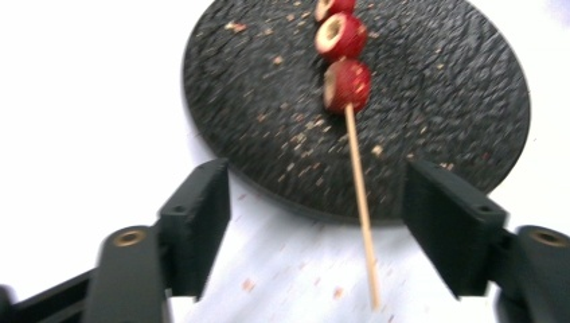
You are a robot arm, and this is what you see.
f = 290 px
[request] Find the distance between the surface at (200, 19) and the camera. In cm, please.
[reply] 19.0 cm
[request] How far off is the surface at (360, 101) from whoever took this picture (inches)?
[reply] 6.3 in
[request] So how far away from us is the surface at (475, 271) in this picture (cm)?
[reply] 7.1 cm
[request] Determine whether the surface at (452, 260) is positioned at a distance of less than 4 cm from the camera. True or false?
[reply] False
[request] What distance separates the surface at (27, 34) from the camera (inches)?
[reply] 8.3 in
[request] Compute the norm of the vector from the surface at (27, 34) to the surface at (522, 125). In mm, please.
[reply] 332 mm
